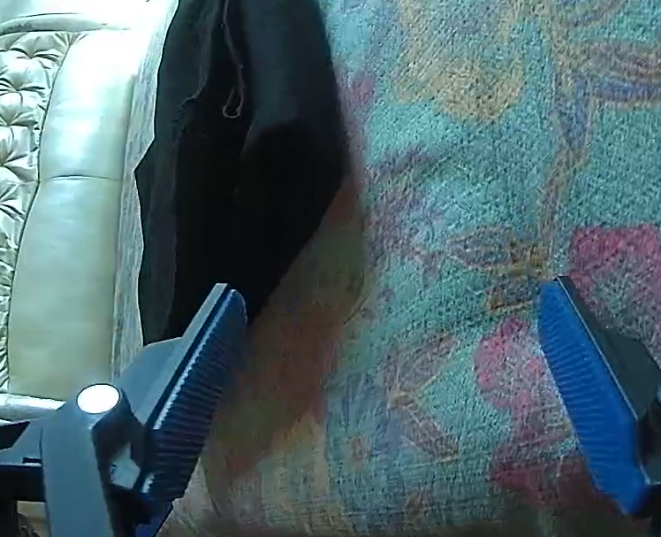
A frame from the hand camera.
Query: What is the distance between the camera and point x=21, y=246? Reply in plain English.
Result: Looks like 1288 millimetres.
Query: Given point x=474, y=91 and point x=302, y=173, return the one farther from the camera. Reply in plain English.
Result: Point x=302, y=173 is farther.
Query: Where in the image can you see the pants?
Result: x=251, y=110
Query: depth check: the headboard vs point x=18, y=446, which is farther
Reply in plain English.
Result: The headboard lies farther out.
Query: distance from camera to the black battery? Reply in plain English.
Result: I can't answer that: there isn't a black battery in the photo.
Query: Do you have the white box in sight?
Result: nope
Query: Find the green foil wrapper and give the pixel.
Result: I can't find the green foil wrapper in this picture.
